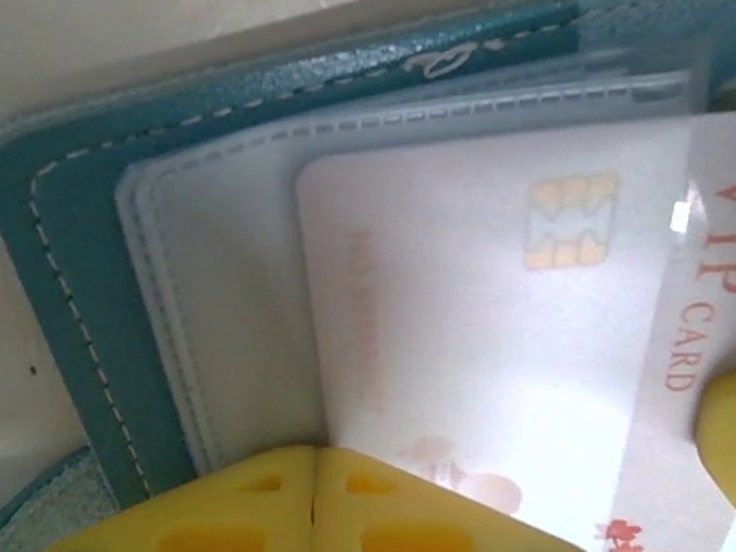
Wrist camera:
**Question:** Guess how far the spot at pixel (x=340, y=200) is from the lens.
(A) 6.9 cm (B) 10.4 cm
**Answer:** A

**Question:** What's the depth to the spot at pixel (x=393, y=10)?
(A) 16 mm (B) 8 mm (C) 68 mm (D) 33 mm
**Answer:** C

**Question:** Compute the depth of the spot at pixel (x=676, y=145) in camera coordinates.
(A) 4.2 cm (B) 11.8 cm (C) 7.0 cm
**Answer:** C

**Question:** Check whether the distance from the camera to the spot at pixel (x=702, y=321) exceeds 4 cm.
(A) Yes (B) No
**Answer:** A

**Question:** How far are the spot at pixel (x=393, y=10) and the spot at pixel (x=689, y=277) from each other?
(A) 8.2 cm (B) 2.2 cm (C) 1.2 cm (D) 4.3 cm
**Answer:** D

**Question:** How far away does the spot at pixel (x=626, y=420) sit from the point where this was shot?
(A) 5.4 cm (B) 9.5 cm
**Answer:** B

